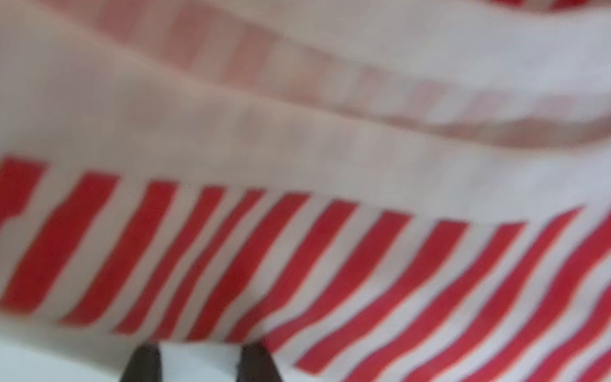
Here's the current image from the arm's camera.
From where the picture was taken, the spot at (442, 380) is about 4.8in away.
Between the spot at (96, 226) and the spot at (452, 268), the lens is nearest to the spot at (96, 226).
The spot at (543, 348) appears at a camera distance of 4.8in.
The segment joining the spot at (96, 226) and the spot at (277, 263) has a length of 1.4in.
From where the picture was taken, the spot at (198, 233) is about 3.3in away.
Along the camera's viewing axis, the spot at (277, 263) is 3.7in out.
